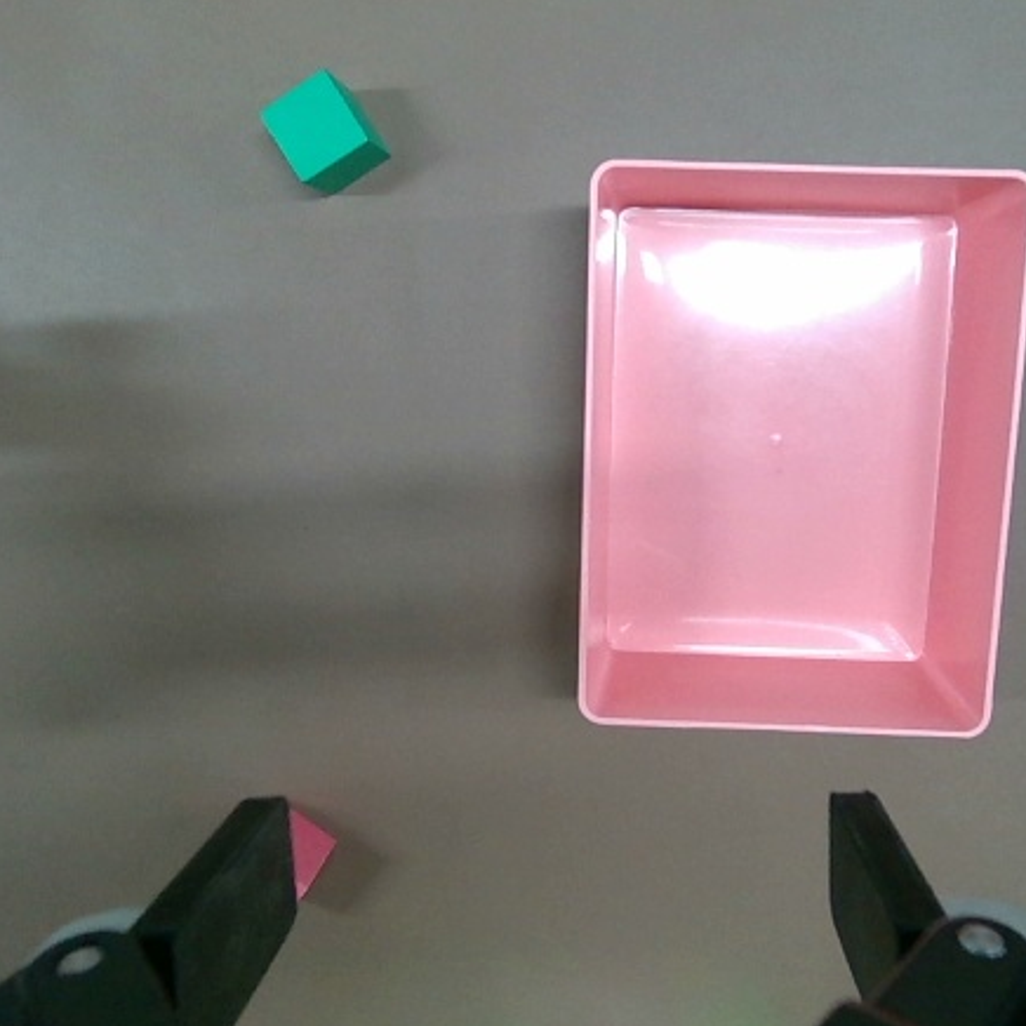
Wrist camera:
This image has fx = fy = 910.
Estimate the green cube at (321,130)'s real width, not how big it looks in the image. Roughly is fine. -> 5 cm
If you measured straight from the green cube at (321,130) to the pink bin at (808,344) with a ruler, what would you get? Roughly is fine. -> 33 cm
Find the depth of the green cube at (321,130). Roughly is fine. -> 54 cm
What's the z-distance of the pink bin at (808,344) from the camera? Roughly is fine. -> 60 cm
